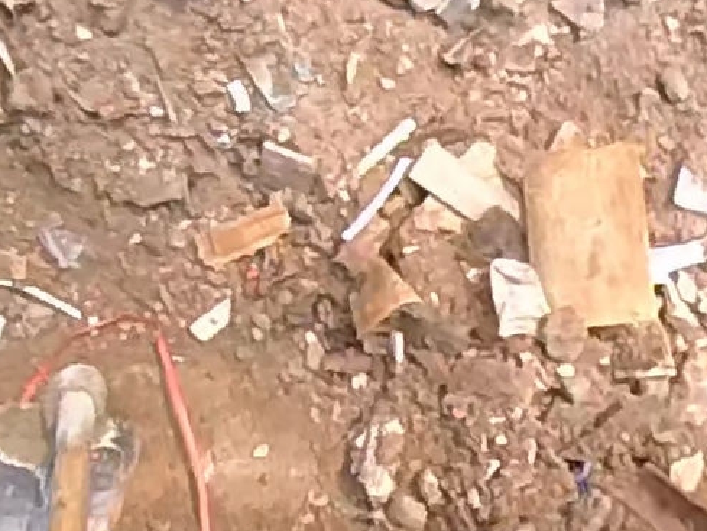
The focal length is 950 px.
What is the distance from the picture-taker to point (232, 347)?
1156 mm

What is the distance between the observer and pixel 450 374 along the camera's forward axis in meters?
1.026

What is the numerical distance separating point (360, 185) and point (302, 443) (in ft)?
1.010

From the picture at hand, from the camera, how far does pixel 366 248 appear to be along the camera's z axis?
1.069 metres

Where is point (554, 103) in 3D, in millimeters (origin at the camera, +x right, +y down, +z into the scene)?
(242, -195, 1124)

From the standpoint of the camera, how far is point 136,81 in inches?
40.47

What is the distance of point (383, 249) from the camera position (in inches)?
41.95

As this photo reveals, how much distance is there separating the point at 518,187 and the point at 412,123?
148 mm

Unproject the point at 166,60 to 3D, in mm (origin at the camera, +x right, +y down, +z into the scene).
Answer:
(-199, -220, 1024)

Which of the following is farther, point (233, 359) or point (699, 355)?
point (233, 359)

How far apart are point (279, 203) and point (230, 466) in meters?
0.310

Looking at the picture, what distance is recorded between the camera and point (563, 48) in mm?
1109

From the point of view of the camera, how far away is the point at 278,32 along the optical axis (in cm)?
103.0

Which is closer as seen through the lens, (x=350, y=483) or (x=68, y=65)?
(x=68, y=65)

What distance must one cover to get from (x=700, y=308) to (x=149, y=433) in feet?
2.142

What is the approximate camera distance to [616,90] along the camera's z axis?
3.630 ft

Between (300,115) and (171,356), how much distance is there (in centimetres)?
32.8

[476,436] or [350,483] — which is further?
[350,483]

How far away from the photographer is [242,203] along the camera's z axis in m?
1.119

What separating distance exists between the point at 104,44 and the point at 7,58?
9.5cm

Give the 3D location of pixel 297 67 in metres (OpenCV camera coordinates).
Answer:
(-0.062, -0.220, 1.054)
